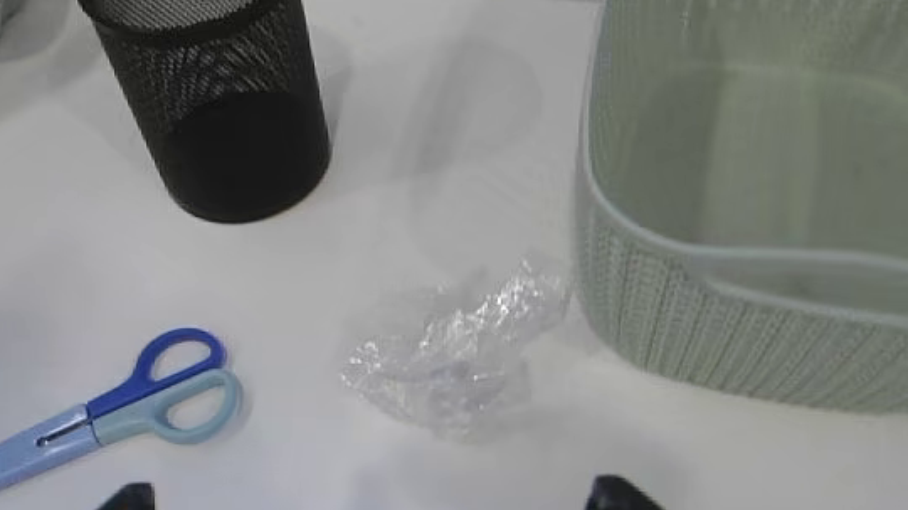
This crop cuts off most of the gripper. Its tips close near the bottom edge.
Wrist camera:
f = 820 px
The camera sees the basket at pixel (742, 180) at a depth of 35 centimetres.
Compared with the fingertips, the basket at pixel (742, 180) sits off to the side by 16 centimetres right.
